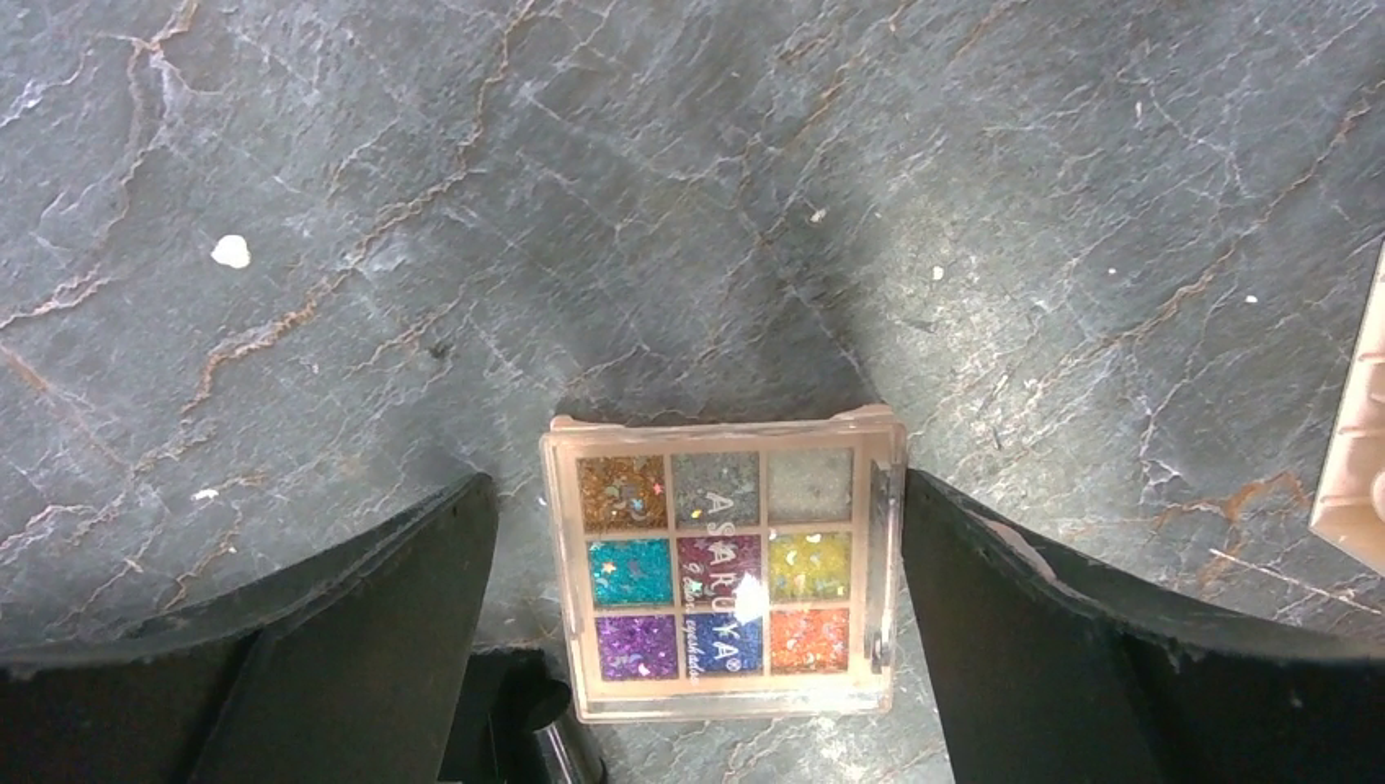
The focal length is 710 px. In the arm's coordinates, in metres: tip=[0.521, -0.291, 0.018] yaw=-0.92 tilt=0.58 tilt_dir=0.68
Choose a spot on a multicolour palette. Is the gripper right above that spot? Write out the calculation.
Multicolour palette: at (729, 521)
Going straight down, the gripper lands at: (694, 482)
Error right in the picture ≈ 0.007 m
Error up in the picture ≈ -0.003 m
Picture right, in the arm's axes = (cos(yaw), sin(yaw)) = (cos(-0.92), sin(-0.92)) = (0.606, -0.796)
Picture up, in the arm's axes = (-sin(yaw), cos(yaw)) = (0.796, 0.606)
Move = error right × picture right + error up × picture up = 0.007 × (0.606, -0.796) + (-0.003) × (0.796, 0.606) = (0.002, -0.007) m
Goal = tip + move = (0.521, -0.291) + (0.002, -0.007) = (0.523, -0.298) m
Distance to move = √(0.002² + (-0.007)²) = 0.007 m
Lined up (within 0.02 m)? 0.007 < 0.02, so yes
